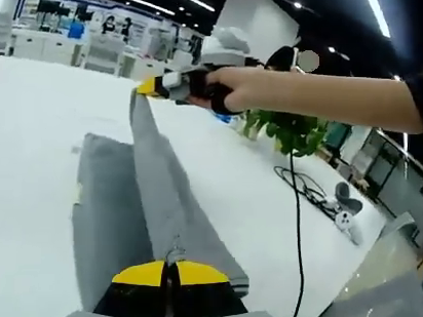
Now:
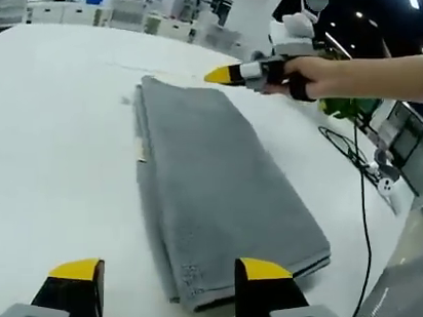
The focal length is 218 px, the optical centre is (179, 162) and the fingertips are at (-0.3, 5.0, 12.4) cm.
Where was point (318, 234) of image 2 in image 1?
[235, 268]
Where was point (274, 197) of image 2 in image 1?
[192, 235]
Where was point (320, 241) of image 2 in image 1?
[237, 273]
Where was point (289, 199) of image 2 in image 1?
[207, 238]
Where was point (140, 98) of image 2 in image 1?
[88, 149]
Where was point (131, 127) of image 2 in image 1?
[76, 174]
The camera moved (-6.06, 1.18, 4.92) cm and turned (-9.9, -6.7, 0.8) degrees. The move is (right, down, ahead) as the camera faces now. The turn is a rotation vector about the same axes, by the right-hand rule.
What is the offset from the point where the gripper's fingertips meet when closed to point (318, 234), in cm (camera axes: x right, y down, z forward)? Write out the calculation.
Match in image 1: (235, 268)
Lens distortion: too large to triangulate
Estimated depth ≈ 18.8 cm
Right of the camera ≈ 14.9 cm
Down from the camera ≈ 7.7 cm
Offset = (right, down, depth) − fingertips = (14.9, 7.7, 18.8) − (-0.3, 5.0, 12.4) = (15.2, 2.7, 6.4) cm
Between the fingers? no
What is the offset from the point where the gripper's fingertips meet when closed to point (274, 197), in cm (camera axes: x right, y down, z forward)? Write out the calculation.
Match in image 1: (192, 235)
Lens distortion: too large to triangulate
Estimated depth ≈ 21.9 cm
Right of the camera ≈ 10.4 cm
Down from the camera ≈ 3.8 cm
Offset = (right, down, depth) − fingertips = (10.4, 3.8, 21.9) − (-0.3, 5.0, 12.4) = (10.7, -1.2, 9.5) cm
Between the fingers? no
